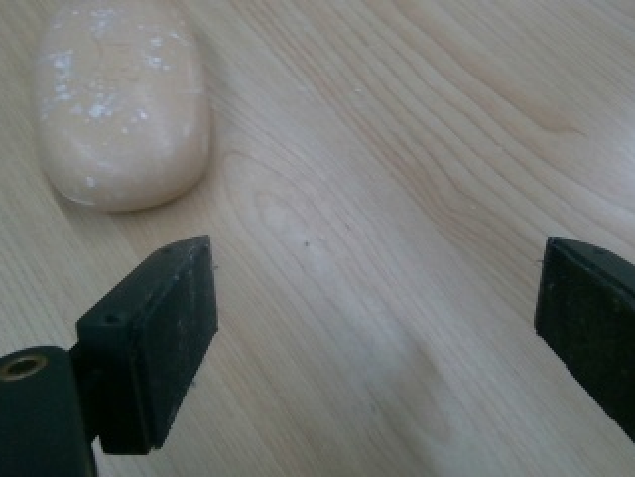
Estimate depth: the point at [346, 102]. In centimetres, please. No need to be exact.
Its depth is about 18 cm.
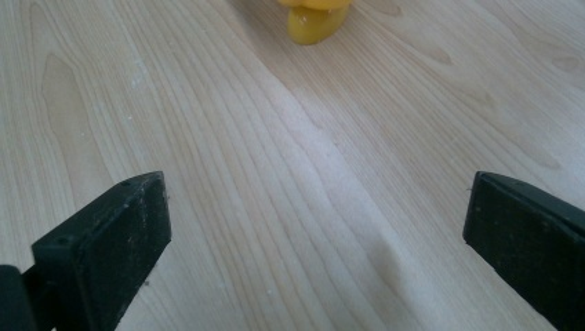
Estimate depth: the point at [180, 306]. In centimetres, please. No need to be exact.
Its depth is about 14 cm.
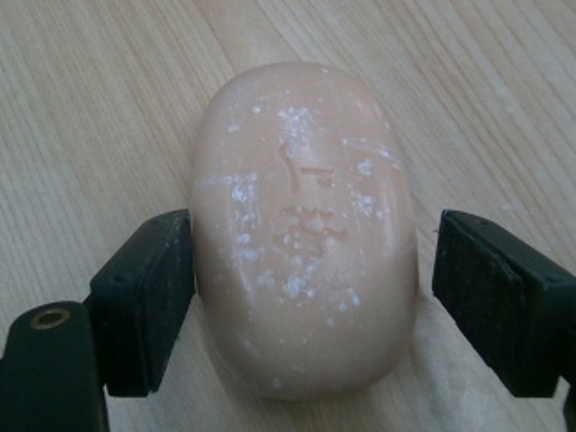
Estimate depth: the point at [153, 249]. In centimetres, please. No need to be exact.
Its depth is about 7 cm.
